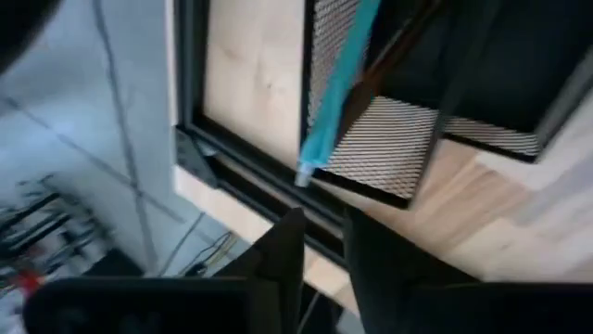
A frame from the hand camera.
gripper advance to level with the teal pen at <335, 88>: 29 mm.
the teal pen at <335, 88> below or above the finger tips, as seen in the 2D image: Above.
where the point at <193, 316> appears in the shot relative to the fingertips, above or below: Below.
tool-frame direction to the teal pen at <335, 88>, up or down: Up.
